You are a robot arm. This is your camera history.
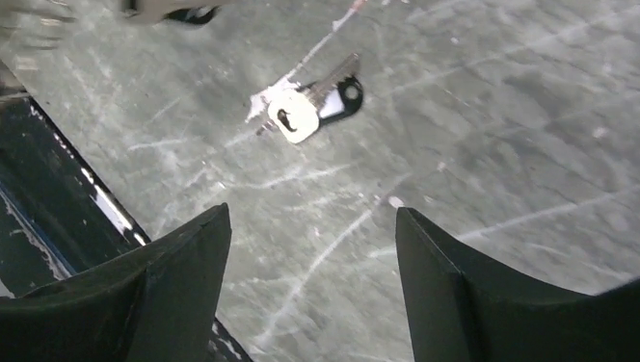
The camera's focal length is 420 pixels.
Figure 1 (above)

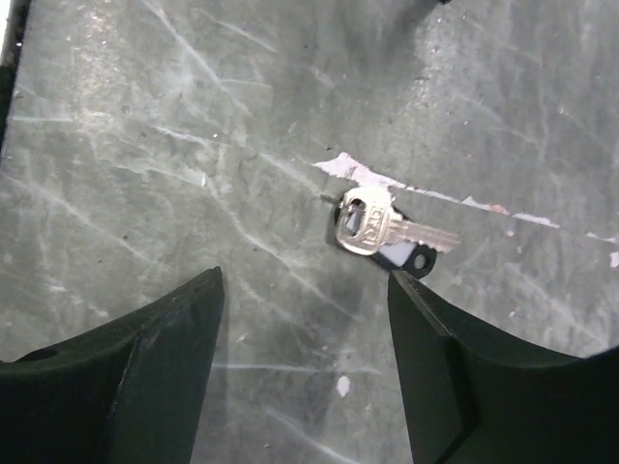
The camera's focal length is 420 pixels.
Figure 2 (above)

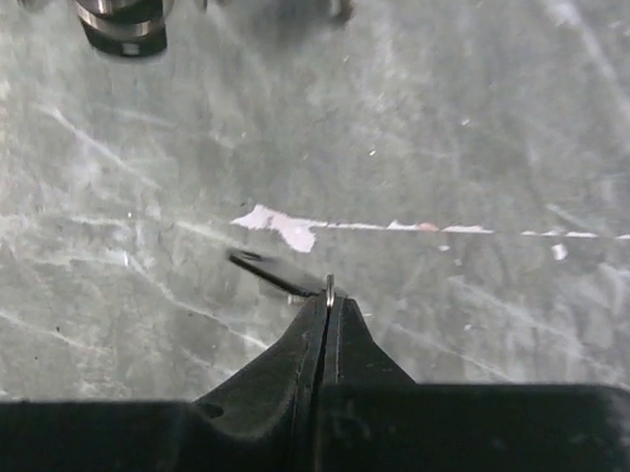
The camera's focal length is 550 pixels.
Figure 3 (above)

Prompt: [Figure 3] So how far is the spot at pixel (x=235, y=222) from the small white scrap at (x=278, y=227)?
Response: approx 0.017 meters

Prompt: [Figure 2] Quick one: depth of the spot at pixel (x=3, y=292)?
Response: I'd say 0.141 meters.

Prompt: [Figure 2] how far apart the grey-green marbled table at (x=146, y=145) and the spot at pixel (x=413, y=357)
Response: I'd say 0.111 meters.

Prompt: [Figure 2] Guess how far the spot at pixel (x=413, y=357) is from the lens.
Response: Depth: 0.111 meters.

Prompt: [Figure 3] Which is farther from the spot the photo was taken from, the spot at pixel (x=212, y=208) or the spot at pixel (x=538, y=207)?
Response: The more distant is the spot at pixel (x=538, y=207).

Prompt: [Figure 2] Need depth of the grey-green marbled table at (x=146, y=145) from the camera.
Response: Its depth is about 0.146 meters.

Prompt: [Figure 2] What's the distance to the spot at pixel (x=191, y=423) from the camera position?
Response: Roughly 0.114 meters.

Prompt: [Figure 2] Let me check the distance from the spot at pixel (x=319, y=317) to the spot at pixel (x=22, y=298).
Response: Looks like 0.103 meters.

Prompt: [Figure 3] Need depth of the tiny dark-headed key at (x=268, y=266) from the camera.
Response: Around 0.219 meters.

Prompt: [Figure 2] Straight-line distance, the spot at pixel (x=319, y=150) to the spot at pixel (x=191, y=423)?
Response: Straight line: 0.101 meters.

